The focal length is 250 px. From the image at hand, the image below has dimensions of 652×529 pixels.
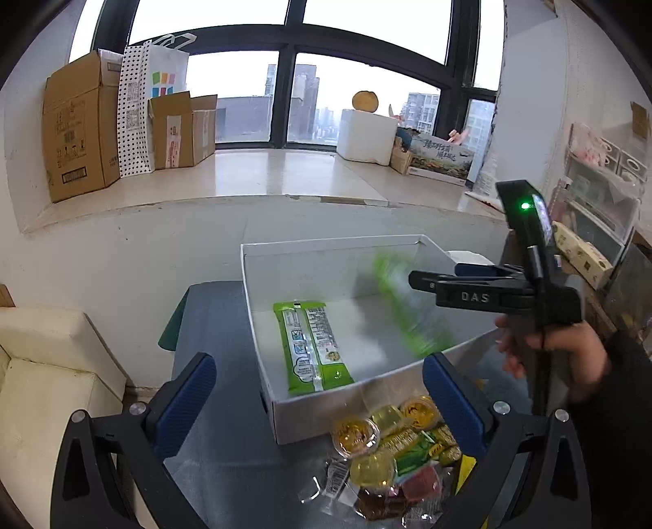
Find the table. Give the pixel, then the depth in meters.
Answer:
[212,326], 0.343 meters

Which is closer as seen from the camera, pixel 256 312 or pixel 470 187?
pixel 256 312

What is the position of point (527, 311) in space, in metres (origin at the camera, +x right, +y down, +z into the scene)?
(0.150, 0.022, 0.136)

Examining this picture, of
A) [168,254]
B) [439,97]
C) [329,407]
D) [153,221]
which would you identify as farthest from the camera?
[439,97]

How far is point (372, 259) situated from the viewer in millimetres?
381

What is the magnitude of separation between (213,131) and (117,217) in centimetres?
48.5

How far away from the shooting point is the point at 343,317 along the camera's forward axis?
380mm

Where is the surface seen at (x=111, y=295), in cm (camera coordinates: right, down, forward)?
(-49.2, 3.2, 43.7)

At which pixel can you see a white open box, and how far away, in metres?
(261, 326), 0.348 metres

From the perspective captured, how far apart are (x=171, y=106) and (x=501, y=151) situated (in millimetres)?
1048

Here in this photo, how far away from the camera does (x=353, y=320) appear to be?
376 millimetres

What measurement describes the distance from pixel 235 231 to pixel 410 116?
0.948m

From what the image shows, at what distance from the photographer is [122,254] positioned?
15.38 inches

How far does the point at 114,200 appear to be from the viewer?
14.54 inches

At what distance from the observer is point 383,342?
0.349 meters

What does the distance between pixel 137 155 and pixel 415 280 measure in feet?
2.409

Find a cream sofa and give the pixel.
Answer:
[45, 366]

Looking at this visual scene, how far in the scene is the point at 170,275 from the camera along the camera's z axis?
45.3 cm

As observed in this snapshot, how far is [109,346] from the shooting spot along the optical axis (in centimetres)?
53.3

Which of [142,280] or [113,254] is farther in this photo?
[142,280]
